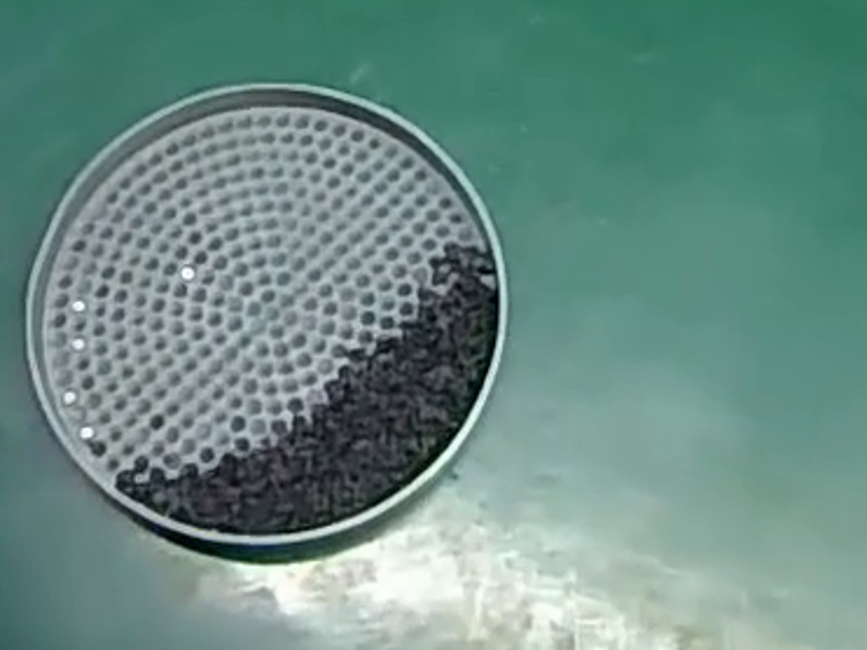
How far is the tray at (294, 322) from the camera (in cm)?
35.4
